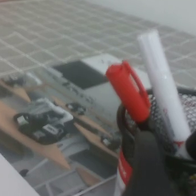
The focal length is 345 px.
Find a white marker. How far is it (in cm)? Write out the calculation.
Position in the image: (159, 85)
Edges: (153, 93), (176, 85)
Size in the image = sqrt((176 - 153)**2 + (93 - 85)**2) = 24 px
Real size ~ 1.5 cm
Depth = focal length * real size / size in the image = 345 * 1.5 / 24 = 21.6 cm
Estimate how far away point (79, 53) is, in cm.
57.0
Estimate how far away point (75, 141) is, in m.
0.31
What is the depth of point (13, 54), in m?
0.54
